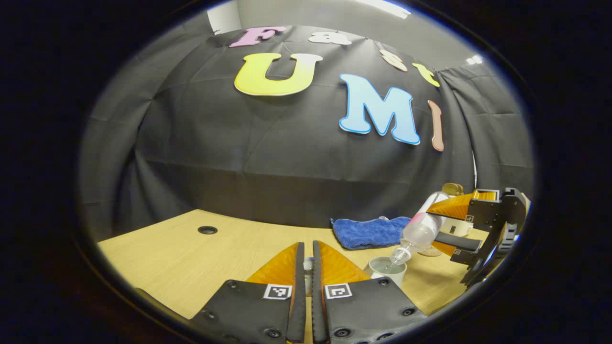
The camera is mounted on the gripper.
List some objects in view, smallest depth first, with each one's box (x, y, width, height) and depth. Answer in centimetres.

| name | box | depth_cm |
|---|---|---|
| blue towel | [331, 217, 80, 33] | 39.2 |
| yellow letter U | [235, 53, 88, 43] | 44.0 |
| blue letter M | [339, 74, 81, 71] | 49.6 |

